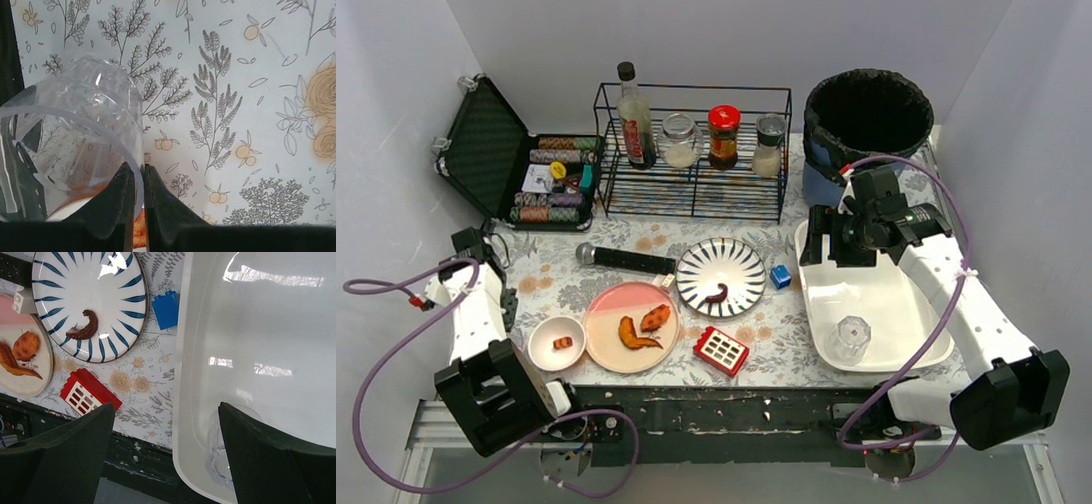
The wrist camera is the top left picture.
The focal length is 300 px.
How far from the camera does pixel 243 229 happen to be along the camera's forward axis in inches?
1.34

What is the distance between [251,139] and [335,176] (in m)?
0.080

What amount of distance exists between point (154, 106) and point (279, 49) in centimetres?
9.4

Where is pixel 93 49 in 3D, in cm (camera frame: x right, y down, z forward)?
(-5.1, -5.2, 20.2)

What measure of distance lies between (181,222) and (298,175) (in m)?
0.199

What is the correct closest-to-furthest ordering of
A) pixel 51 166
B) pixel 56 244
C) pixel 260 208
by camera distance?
pixel 56 244, pixel 51 166, pixel 260 208

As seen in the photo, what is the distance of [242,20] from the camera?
0.653 feet

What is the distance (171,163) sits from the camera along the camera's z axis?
24.0 centimetres

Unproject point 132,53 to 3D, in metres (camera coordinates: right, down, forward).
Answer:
(-0.024, -0.050, 0.204)

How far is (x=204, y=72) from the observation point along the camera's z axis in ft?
0.695

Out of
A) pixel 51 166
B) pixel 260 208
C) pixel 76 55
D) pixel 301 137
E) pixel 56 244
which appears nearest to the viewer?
pixel 56 244

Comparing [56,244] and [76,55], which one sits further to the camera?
[76,55]

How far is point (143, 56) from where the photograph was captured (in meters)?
0.206

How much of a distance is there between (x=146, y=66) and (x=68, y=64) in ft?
0.180

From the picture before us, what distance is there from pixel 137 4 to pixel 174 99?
0.069 metres

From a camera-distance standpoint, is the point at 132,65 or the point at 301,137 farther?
the point at 301,137

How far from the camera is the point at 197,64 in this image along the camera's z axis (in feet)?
0.687

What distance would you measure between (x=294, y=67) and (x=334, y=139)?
6.9cm

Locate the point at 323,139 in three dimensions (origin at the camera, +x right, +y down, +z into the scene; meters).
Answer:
(0.119, 0.010, 0.236)

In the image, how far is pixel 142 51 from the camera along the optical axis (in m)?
0.204

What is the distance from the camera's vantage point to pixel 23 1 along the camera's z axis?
18.8cm

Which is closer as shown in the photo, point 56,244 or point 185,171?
point 56,244

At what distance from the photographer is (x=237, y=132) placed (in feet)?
0.758
